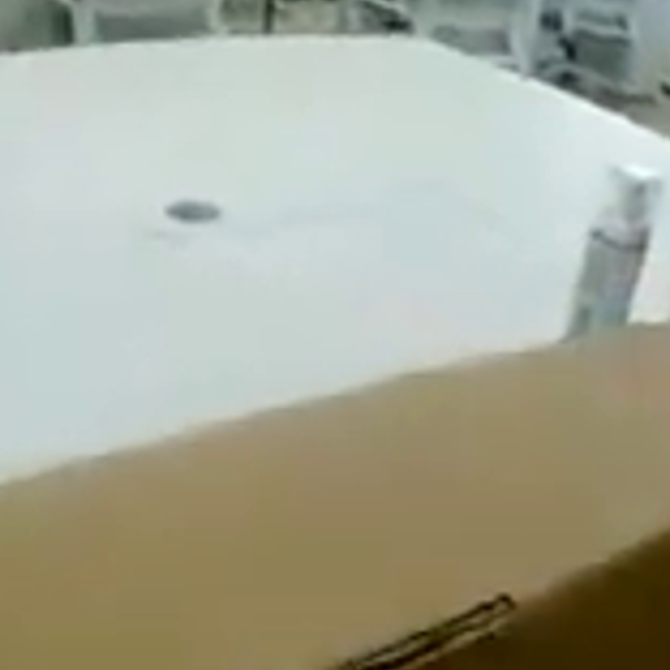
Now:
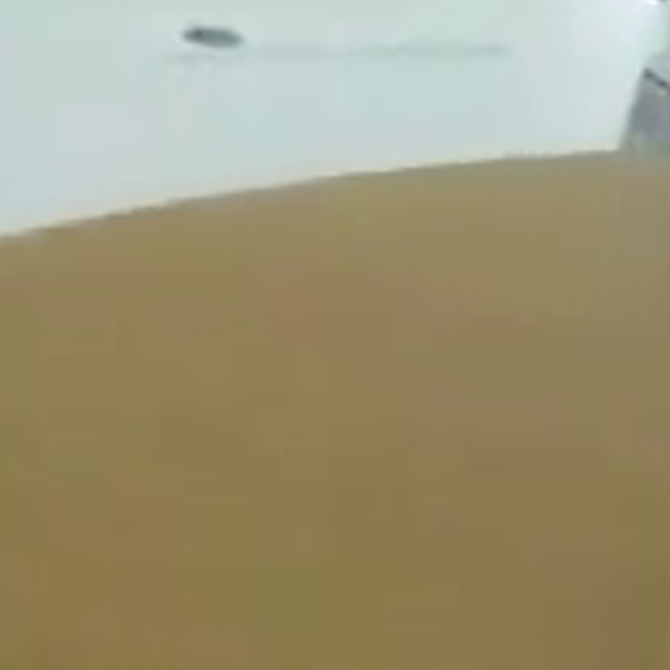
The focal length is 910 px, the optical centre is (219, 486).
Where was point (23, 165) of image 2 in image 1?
[25, 356]
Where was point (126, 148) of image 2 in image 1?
[119, 334]
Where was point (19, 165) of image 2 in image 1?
[21, 356]
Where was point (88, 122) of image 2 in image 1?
[82, 308]
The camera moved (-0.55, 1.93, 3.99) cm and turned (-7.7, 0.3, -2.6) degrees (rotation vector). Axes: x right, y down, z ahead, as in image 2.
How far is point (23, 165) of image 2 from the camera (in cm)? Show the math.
In image 1: (25, 356)
Lens distortion: too large to triangulate
Estimated depth ~ 40.2 cm
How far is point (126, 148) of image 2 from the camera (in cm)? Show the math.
In image 1: (119, 334)
Lens distortion: too large to triangulate
Estimated depth ~ 42.2 cm
